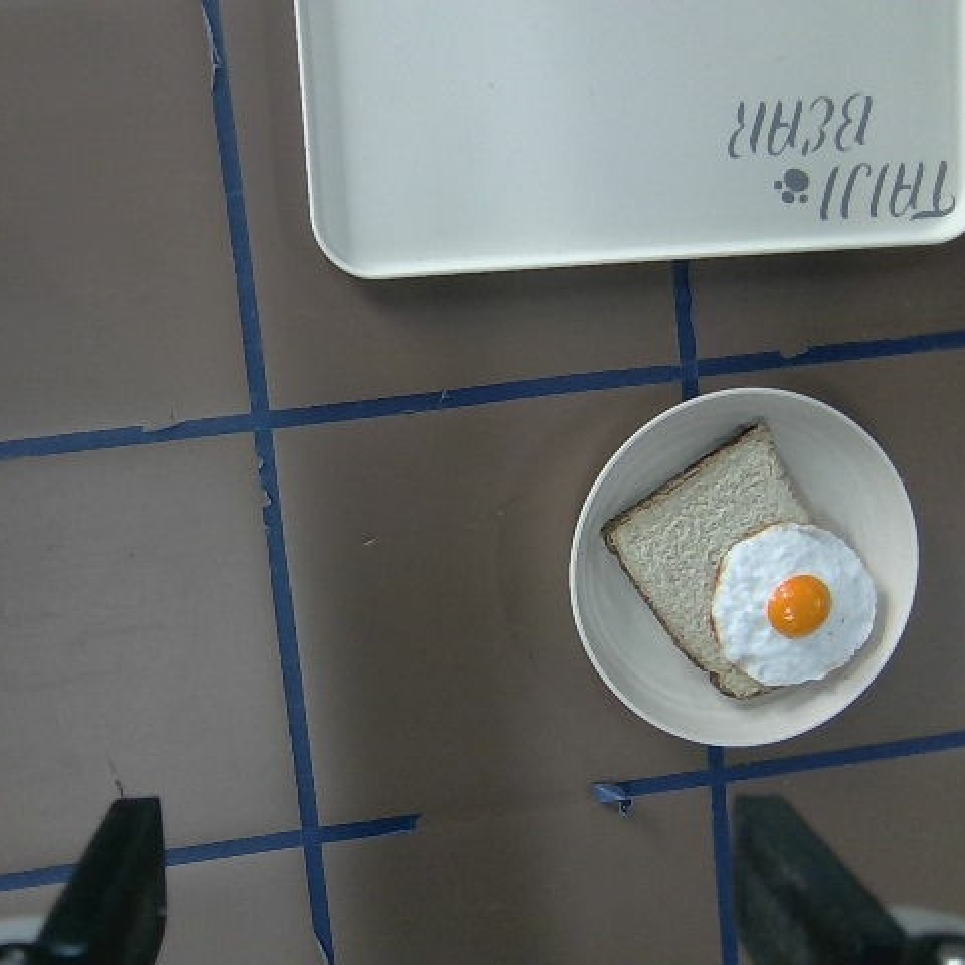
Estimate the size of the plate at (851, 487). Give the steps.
Actual size ≈ 20.1 cm
Edge pixels: (743, 389), (743, 744)
Size in the image = 744 - 389 = 355 px
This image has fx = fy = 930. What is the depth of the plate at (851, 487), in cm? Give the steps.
Distance from the camera = focal length · actual size / size in the image = 930 · 20.1 / 355 = 52.7 cm
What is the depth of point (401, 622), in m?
0.527
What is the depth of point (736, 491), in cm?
51.5
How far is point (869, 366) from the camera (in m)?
0.535
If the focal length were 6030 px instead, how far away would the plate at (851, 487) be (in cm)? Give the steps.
Distance from the camera = focal length · actual size / size in the image = 6030 · 20.1 / 355 = 341.4 cm
